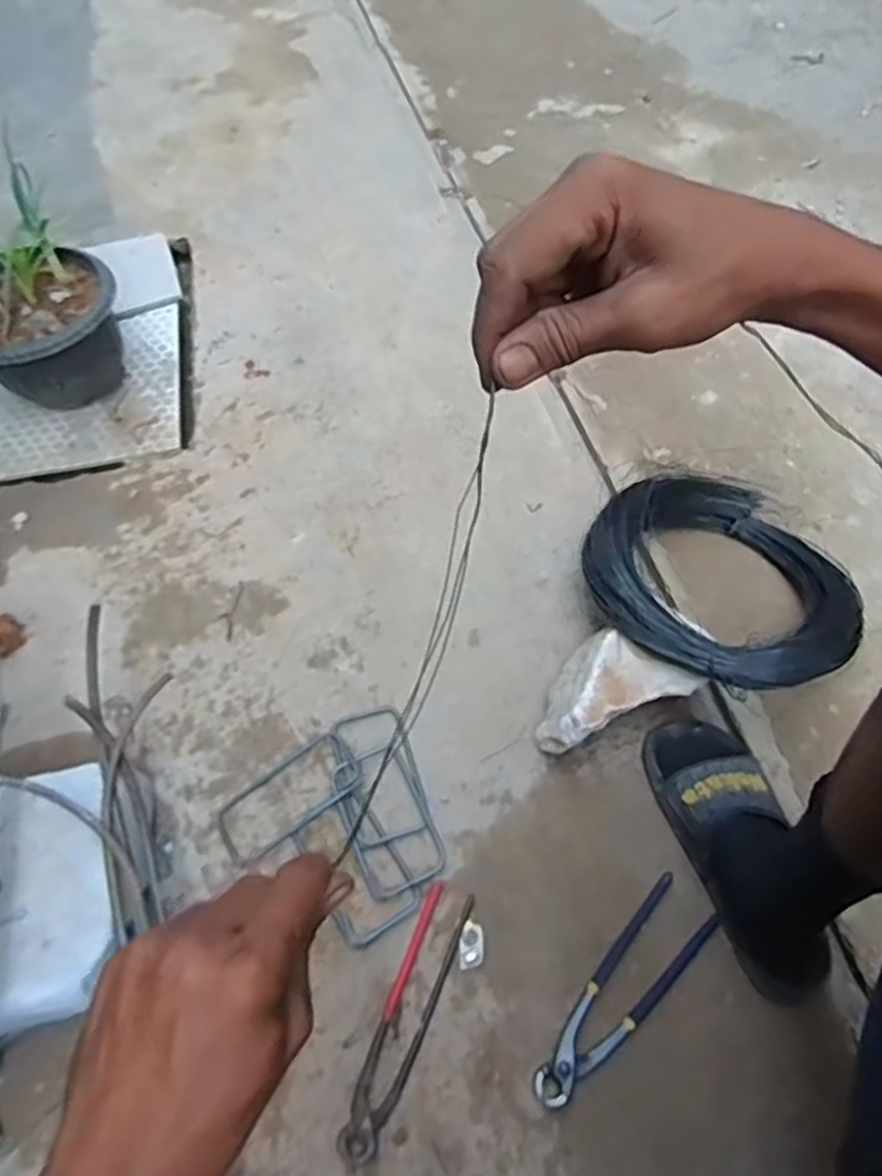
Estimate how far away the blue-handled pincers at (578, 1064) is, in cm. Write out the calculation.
Opposite edges: (710, 916), (558, 1110)
Actual span ≈ 22.1 cm
Apparent span = √((710 − 558)² + (1110 − 916)²) = 246 px
Focal length ≈ 740 px
Distance = focal length × actual span / apparent span = 740 × 22.1 / 246 = 66.5 cm
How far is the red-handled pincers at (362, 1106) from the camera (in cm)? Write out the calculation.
Opposite edges: (443, 891), (341, 1157)
Actual span ≈ 25.2 cm
Apparent span = √((443 − 341)² + (1157 − 891)²) = 285 px
Distance = focal length × actual span / apparent span = 740 × 25.2 / 285 = 65.4 cm
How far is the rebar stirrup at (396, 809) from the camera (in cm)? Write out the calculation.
Opposite edges: (353, 715), (411, 890)
Actual span ≈ 18.9 cm
Apparent span = √((411 − 353)² + (890 − 715)²) = 184 px
Distance = focal length × actual span / apparent span = 740 × 18.9 / 184 = 76.0 cm
